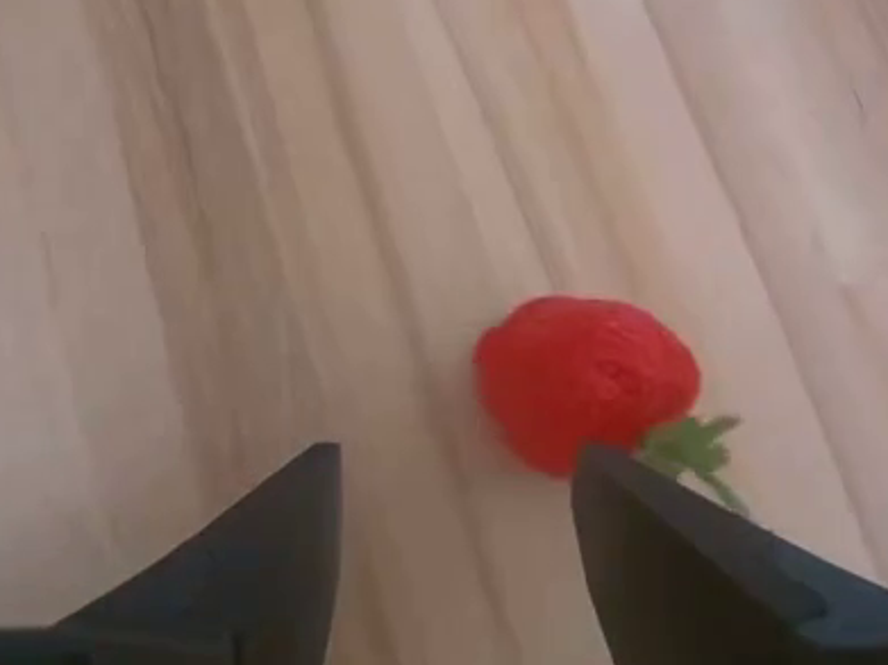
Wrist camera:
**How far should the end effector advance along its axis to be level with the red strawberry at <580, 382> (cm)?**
Approximately 3.0 centimetres.

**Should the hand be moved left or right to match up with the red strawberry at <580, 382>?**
That's right.

